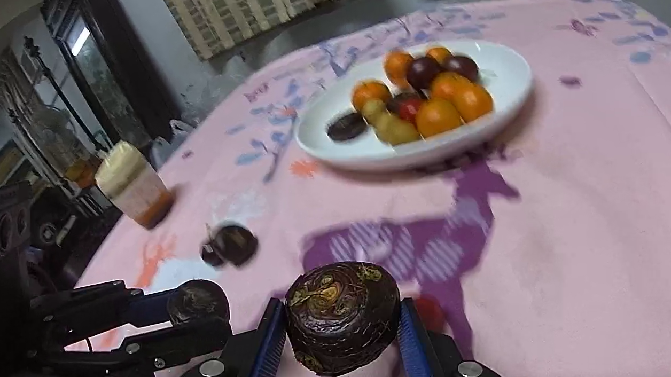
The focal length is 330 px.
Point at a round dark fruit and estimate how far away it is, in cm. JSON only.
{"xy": [342, 326], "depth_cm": 10.4}
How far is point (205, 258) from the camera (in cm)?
28.9
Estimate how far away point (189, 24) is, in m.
1.10
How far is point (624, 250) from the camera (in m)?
0.14
